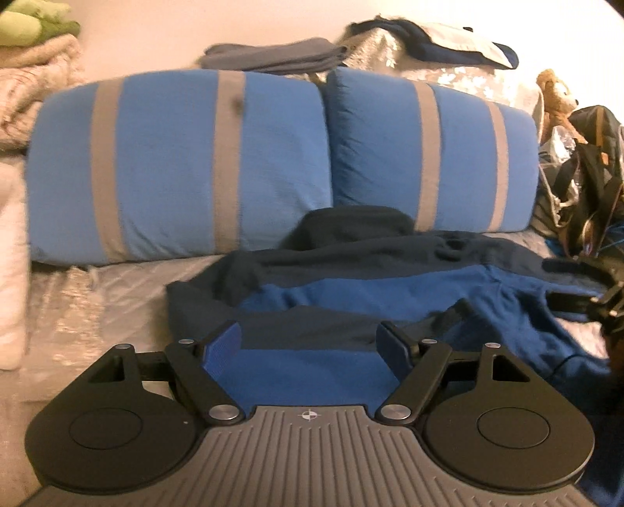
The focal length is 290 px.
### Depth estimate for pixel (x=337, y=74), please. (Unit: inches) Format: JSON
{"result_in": 17.9}

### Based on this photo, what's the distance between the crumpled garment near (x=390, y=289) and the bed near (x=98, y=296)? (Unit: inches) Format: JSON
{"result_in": 17.9}

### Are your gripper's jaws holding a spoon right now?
No, there is no spoon in my gripper's jaws.

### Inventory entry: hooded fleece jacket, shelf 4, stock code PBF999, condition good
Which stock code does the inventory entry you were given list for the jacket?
The stock code listed is PBF999.

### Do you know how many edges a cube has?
Twelve edges.

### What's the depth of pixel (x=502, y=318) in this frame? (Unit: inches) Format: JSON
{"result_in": 14.4}

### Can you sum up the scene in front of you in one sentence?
I see a dark garment spread out in front of my gripper on what looks like a bed, with striped cushions, folded cloth, a stuffed toy and a bag behind it.

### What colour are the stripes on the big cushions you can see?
The stripes are a greyish beige.

